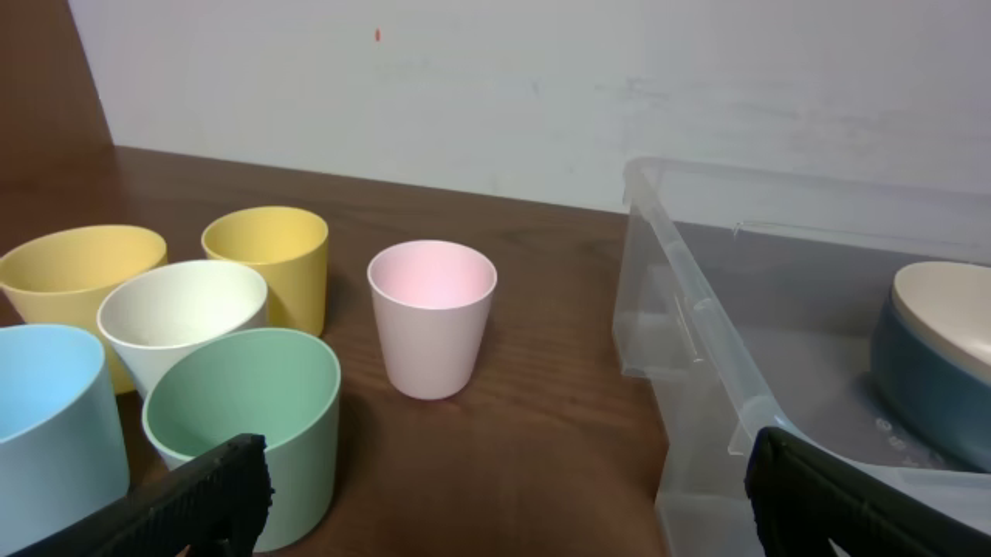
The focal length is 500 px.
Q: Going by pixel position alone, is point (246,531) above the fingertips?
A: No.
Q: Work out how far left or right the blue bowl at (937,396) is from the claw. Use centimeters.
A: Right by 27.4 centimeters.
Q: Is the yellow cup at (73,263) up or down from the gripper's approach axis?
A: Down.
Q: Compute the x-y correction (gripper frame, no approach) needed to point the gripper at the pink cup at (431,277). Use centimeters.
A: Left by 4.6 centimeters / down by 7.7 centimeters.
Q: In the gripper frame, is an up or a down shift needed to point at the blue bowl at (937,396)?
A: Down.
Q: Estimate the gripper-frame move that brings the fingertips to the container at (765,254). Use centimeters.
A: Right by 20.7 centimeters / down by 8.1 centimeters / forward by 28.7 centimeters.
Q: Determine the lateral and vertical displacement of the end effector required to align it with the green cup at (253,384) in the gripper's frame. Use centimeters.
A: Left by 12.4 centimeters / down by 8.7 centimeters.
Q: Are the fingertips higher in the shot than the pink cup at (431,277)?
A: No.
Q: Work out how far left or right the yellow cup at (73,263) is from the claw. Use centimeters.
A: Left by 26.2 centimeters.
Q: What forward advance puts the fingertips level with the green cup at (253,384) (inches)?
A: About 5.3 inches.
